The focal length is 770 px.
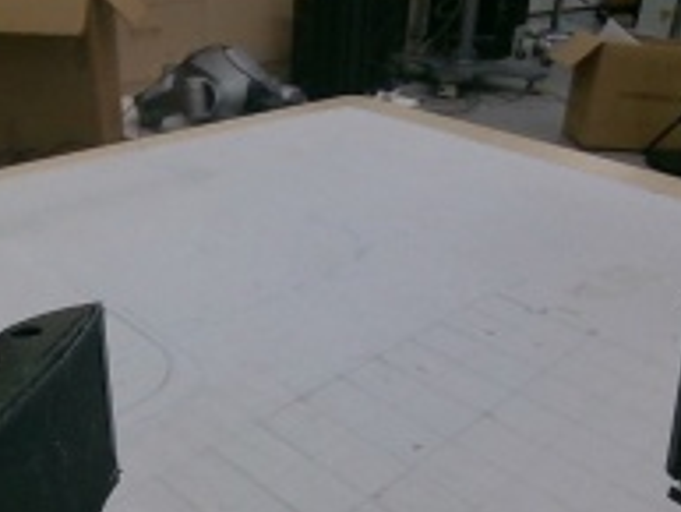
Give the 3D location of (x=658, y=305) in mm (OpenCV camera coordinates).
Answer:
(139, 22, 339)

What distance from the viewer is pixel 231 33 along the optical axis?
307.5 centimetres

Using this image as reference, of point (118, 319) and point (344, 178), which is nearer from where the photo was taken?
point (118, 319)

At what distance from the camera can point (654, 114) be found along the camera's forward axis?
2.720 meters

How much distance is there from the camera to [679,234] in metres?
0.415

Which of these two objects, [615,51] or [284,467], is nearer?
[284,467]

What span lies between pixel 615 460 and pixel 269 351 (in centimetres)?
12.5

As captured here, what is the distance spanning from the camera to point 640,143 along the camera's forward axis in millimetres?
2769

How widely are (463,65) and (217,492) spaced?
11.840 ft

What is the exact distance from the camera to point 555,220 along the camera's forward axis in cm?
42.2

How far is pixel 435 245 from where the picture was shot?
1.254ft

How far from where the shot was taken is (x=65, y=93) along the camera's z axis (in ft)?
7.167

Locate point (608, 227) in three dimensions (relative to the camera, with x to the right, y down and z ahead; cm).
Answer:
(14.4, -1.5, 42.0)

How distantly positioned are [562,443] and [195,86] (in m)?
2.409

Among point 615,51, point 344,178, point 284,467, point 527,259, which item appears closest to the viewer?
point 284,467

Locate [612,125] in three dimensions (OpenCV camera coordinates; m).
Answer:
(0.953, -0.455, 2.759)

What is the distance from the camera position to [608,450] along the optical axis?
244 millimetres

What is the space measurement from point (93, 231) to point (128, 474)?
0.594ft

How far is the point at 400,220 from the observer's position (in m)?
0.408

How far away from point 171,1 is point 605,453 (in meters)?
2.846

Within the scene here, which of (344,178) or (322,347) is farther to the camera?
(344,178)

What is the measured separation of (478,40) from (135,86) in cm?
186.1

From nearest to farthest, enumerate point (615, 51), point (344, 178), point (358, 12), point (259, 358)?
point (259, 358)
point (344, 178)
point (358, 12)
point (615, 51)
